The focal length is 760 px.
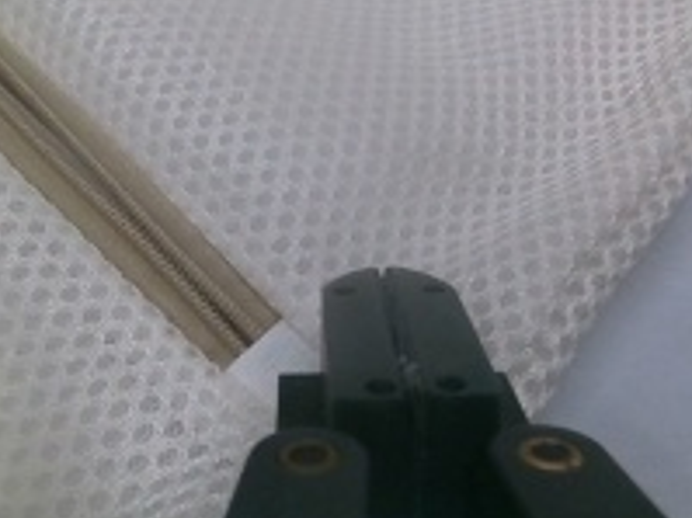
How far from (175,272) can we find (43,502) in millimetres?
33

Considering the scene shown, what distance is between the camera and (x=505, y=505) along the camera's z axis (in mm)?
63

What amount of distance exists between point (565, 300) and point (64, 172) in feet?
0.242

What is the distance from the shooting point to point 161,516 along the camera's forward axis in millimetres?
82

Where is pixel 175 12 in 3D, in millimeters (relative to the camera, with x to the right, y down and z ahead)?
(-34, -49, 152)

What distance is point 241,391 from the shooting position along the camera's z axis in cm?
9.1

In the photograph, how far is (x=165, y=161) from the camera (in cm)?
11.4

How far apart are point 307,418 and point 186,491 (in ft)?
0.060

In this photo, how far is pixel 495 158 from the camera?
119mm

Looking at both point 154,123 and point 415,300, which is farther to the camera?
point 154,123

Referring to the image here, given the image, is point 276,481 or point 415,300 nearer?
point 276,481

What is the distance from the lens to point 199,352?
93mm

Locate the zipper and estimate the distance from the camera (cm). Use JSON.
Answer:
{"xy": [50, 137], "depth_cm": 11.8}

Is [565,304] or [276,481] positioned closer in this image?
[276,481]

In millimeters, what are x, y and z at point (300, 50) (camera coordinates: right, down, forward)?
(-9, -40, 146)

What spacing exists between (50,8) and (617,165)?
10.4 cm

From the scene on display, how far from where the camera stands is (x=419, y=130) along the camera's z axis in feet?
0.402

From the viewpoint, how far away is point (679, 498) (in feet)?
0.357
